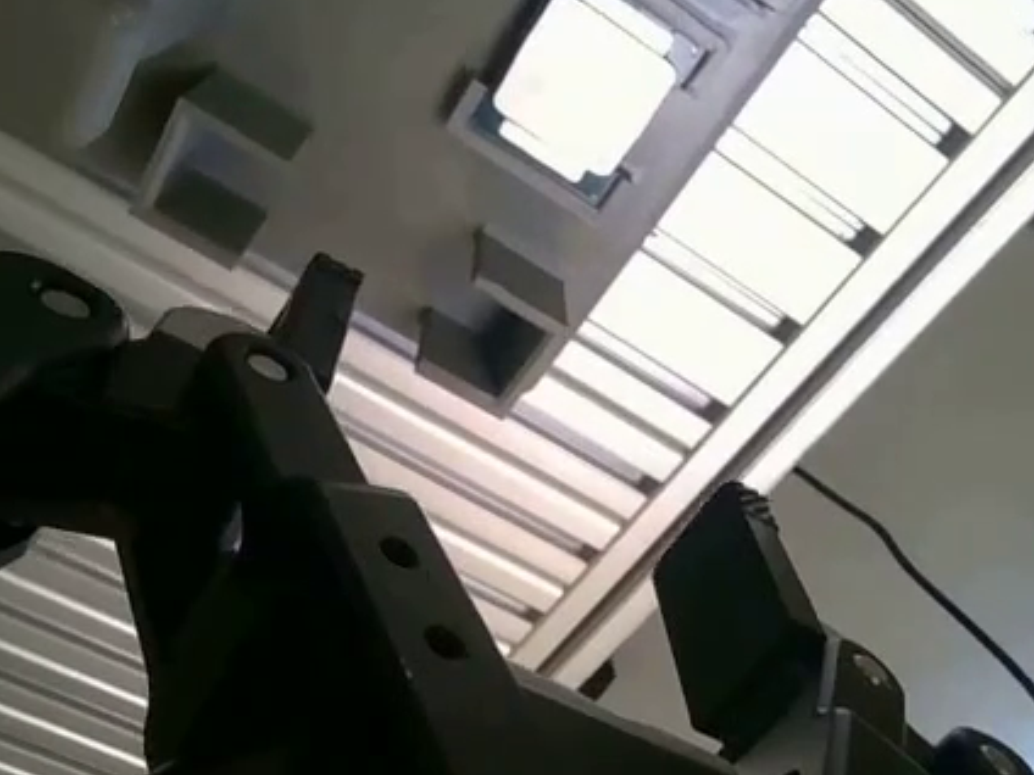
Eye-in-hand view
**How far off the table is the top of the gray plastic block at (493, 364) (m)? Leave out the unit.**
0.044

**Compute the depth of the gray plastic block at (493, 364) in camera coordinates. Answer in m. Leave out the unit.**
0.320

